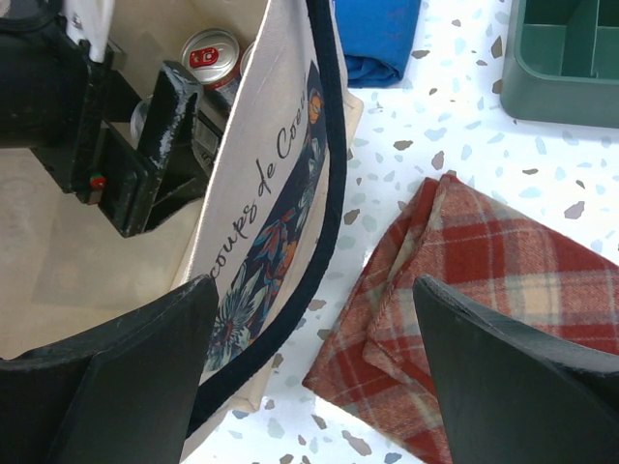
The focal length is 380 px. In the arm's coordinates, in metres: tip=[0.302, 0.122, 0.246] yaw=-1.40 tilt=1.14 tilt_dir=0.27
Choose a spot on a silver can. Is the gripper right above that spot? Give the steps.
Silver can: pixel (211, 53)
Going straight down, the gripper lands at: (361, 314)
Error right in the image ≈ -0.104 m
Error up in the image ≈ 0.199 m
Image right, in the arm's axes = (cos(yaw), sin(yaw)) = (cos(-1.40), sin(-1.40)) = (0.170, -0.985)
Image up, in the arm's axes = (-sin(yaw), cos(yaw)) = (0.985, 0.170)
Move = error right × image right + error up × image up = -0.104 × (0.170, -0.985) + 0.199 × (0.985, 0.170) = (0.178, 0.136) m
Target = tip + move = (0.302, 0.122) + (0.178, 0.136) = (0.480, 0.258) m
Distance to move = √(0.178² + 0.136²) = 0.224 m
Lined up (within 0.02 m)? 0.224 ≥ 0.02, so no
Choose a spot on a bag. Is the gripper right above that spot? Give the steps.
Bag: pixel (56, 251)
Going straight down, the gripper lands at: (361, 314)
Error right in the image ≈ -0.213 m
Error up in the image ≈ 0.039 m
Image right, in the arm's axes = (cos(yaw), sin(yaw)) = (cos(-1.40), sin(-1.40)) = (0.170, -0.985)
Image up, in the arm's axes = (-sin(yaw), cos(yaw)) = (0.985, 0.170)
Move = error right × image right + error up × image up = -0.213 × (0.170, -0.985) + 0.039 × (0.985, 0.170) = (0.002, 0.216) m
Target = tip + move = (0.302, 0.122) + (0.002, 0.216) = (0.304, 0.338) m
Distance to move = √(0.002² + 0.216²) = 0.216 m
Lined up (within 0.02 m)? 0.216 ≥ 0.02, so no
